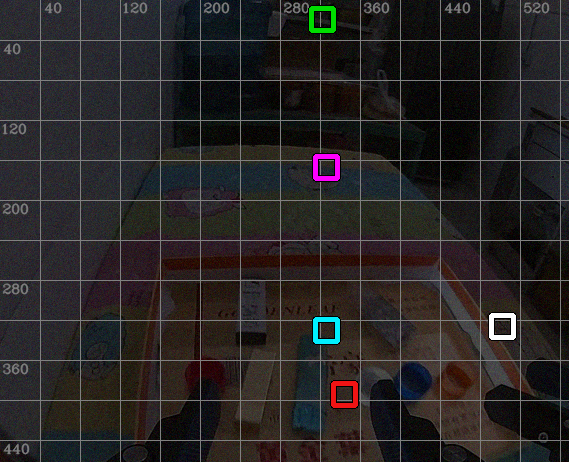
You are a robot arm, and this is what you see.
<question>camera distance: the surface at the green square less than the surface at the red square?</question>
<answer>no</answer>
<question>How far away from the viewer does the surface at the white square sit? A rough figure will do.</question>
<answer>around 13 inches</answer>
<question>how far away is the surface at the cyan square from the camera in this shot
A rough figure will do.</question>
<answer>around 11 inches</answer>
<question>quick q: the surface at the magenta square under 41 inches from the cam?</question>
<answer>yes</answer>
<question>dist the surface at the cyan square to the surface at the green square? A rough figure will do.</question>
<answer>around 80 inches</answer>
